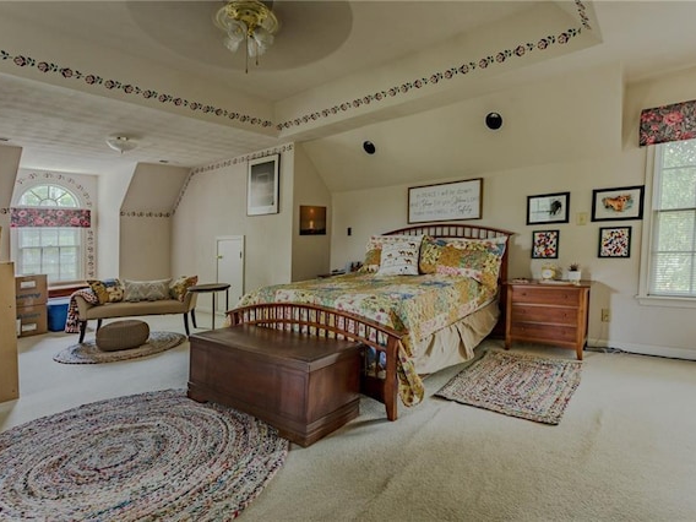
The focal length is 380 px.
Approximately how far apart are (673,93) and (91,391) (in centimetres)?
540

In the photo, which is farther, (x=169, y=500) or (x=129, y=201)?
(x=129, y=201)

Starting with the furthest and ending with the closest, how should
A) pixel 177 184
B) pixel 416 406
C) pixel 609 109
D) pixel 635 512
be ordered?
pixel 177 184, pixel 609 109, pixel 416 406, pixel 635 512

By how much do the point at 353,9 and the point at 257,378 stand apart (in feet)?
8.69

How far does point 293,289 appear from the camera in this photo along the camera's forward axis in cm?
285

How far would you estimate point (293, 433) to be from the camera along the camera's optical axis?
205 cm

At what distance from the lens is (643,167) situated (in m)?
3.51

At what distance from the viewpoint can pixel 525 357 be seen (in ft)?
11.6

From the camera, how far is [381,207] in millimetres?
5226

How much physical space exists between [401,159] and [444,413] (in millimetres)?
3184

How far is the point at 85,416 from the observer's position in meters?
2.37

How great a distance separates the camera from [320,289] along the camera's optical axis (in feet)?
9.41

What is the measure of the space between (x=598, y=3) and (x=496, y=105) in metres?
1.48

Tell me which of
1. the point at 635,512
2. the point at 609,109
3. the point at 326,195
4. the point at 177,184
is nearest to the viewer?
the point at 635,512

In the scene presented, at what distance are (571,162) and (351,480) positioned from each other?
3.73 m

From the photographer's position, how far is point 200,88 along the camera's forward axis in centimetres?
397

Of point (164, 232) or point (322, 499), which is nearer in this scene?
point (322, 499)

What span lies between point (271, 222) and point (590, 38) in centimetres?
399

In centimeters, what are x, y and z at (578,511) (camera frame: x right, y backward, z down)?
(93, -151, 101)

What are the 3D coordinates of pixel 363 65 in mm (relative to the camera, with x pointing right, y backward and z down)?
(151, -3687, -1902)

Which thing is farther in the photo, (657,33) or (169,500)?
(657,33)

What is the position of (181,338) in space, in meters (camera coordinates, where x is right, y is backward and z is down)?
(-1.87, -4.32, 0.88)

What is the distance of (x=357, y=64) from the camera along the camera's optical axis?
3.66 meters
